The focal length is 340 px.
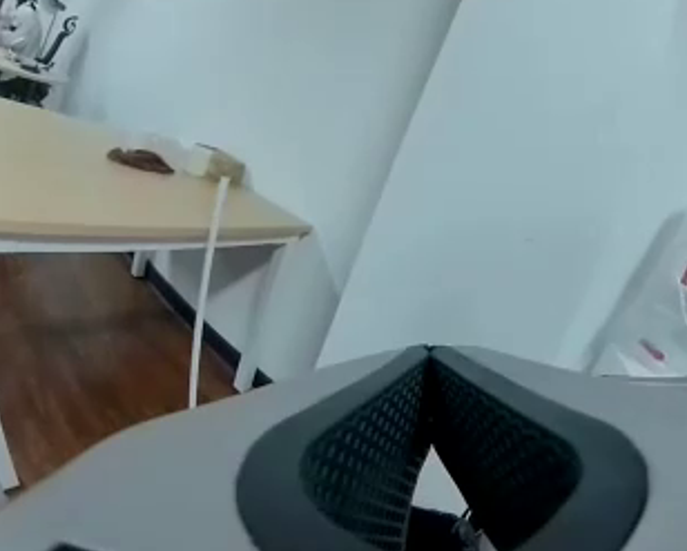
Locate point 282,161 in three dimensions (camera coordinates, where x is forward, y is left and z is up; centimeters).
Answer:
(129.3, 25.3, 43.1)

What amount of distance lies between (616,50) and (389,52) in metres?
0.763

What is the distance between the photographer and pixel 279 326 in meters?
1.400

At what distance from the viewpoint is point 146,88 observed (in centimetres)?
184.8

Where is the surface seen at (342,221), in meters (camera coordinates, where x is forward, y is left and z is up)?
(1.179, 0.007, 0.183)

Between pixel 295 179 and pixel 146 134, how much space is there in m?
0.620

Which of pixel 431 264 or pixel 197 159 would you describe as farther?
pixel 197 159

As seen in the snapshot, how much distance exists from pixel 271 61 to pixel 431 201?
3.449ft

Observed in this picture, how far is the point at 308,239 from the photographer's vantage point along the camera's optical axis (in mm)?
1266

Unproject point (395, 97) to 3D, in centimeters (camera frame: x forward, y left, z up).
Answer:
(100.5, -15.5, 58.9)

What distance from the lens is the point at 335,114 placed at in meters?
1.136

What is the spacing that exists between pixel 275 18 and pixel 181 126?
0.743 metres

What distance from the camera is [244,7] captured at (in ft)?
4.442

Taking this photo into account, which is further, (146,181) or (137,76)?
(137,76)

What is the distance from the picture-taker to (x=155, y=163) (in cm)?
110.9

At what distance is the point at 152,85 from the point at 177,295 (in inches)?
48.66

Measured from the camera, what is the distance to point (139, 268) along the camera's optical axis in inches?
73.44

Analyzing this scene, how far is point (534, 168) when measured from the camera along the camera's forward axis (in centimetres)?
61.5

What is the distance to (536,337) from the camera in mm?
676

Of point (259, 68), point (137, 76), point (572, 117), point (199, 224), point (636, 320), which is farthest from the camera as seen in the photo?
point (137, 76)

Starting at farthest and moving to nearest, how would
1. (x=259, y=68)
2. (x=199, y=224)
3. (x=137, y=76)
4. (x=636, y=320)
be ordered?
(x=137, y=76) > (x=259, y=68) > (x=199, y=224) > (x=636, y=320)

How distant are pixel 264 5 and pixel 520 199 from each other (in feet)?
4.893

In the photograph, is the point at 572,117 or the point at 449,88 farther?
the point at 449,88
